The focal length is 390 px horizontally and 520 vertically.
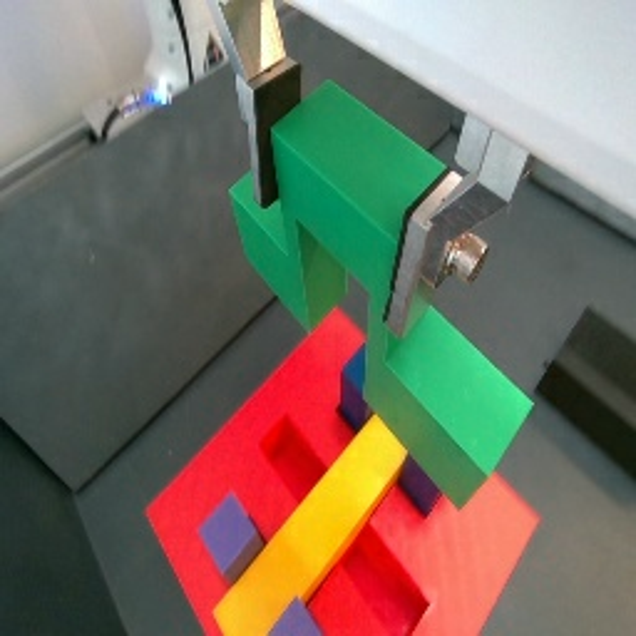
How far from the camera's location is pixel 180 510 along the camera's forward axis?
0.326 meters

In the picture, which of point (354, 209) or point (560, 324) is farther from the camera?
point (560, 324)

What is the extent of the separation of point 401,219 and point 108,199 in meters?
0.355

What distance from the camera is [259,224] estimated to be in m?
0.219

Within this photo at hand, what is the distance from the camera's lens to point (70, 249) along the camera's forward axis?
37.6 cm

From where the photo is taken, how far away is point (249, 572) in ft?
0.901

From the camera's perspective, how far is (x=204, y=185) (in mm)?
435

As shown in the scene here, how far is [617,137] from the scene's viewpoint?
0.178 feet

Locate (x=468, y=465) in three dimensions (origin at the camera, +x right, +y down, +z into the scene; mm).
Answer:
(67, 46, 164)

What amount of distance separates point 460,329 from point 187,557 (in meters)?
0.337

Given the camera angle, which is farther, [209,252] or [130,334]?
[209,252]

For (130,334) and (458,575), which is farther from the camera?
(130,334)

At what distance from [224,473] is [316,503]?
91 millimetres

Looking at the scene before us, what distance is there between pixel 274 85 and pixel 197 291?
0.313 m

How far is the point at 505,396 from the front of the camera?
167mm

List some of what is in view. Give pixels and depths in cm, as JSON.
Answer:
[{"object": "red board", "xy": [460, 552], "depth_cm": 29.8}]

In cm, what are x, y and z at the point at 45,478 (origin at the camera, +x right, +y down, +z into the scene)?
(-25.7, 11.5, 37.4)

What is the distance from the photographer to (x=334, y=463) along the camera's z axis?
12.11 inches
